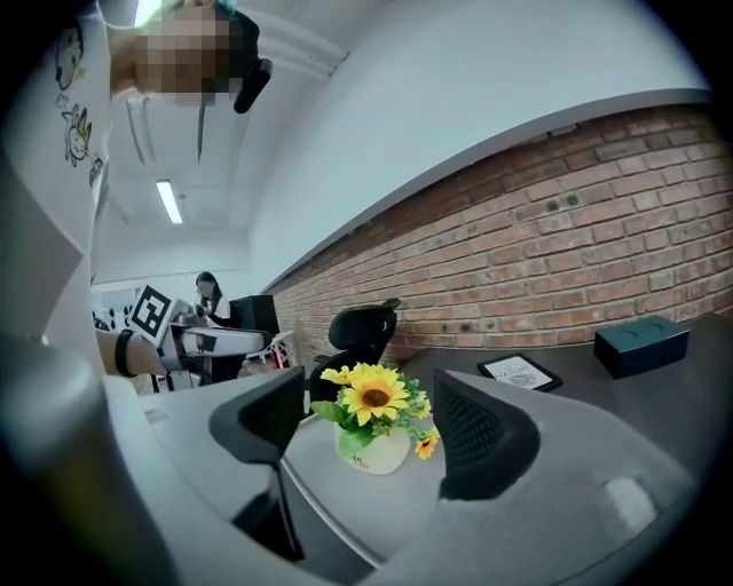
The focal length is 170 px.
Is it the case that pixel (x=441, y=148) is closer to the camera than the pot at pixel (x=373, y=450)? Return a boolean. false
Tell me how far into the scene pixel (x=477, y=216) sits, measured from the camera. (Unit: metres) 0.521 m
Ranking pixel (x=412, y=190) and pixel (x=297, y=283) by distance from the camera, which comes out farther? pixel (x=297, y=283)
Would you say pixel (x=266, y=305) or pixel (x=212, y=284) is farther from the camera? pixel (x=266, y=305)
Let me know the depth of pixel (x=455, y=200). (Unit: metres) 0.564 m
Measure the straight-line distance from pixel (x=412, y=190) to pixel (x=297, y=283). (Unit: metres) 1.457 m
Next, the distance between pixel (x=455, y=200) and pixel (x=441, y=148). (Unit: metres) 0.196 m
